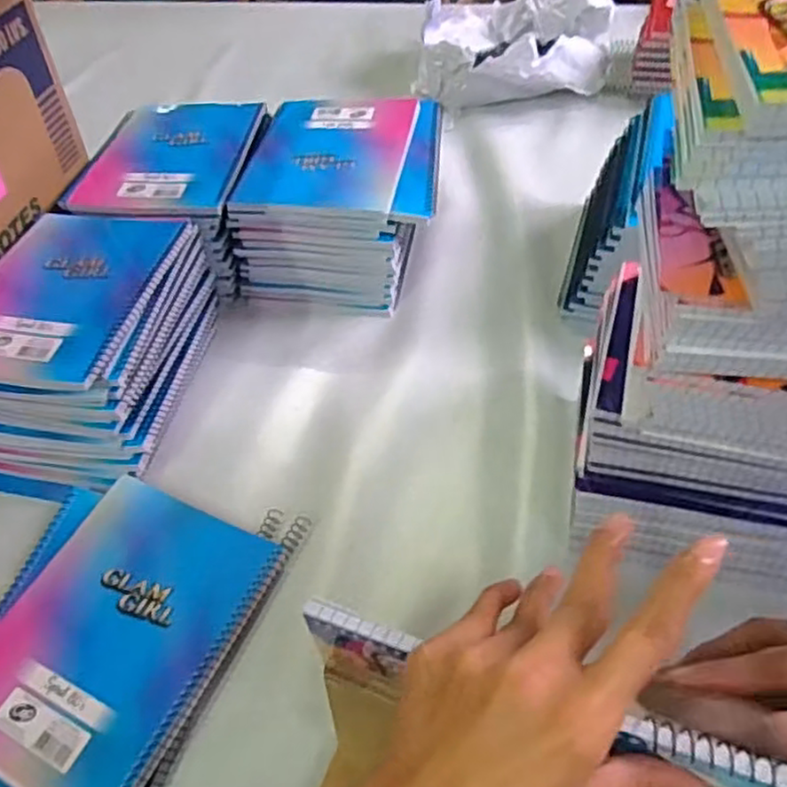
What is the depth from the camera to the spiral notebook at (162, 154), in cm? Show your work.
Edge pixels: (61, 205), (264, 106)
Real span parallel to the image plane ≈ 22.4 cm
Span in the image = sqrt((264 - 61)^2 + (205 - 106)^2) = 226 px
Focal length ≈ 690 px
Distance from the camera = focal length * real span / span in the image = 690 * 22.4 / 226 = 68.4 cm
